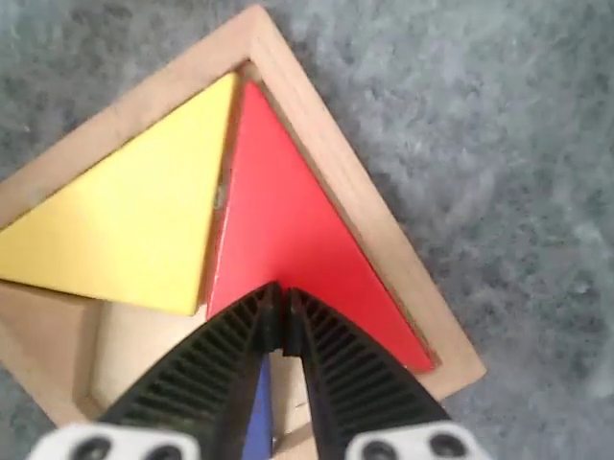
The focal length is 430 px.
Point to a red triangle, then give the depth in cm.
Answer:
(289, 231), 12.3 cm

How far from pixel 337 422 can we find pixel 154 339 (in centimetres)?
7.6

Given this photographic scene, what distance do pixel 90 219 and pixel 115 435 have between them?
67mm

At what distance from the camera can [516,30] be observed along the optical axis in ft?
0.373

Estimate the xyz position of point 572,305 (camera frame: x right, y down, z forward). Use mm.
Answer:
(76, 22, 129)

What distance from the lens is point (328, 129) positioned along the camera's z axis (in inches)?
4.68

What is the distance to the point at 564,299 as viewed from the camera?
129 millimetres

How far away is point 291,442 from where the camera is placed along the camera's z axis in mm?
138

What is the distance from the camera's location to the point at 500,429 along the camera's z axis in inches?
5.50

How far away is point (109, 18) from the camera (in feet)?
0.377

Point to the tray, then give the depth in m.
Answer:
[355, 172], 0.121 m

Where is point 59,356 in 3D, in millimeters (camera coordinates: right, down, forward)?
(-75, 37, 126)

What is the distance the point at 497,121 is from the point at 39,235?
130 mm

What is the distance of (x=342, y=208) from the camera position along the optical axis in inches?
4.86

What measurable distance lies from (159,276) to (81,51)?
0.065 m

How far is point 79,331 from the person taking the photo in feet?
0.412
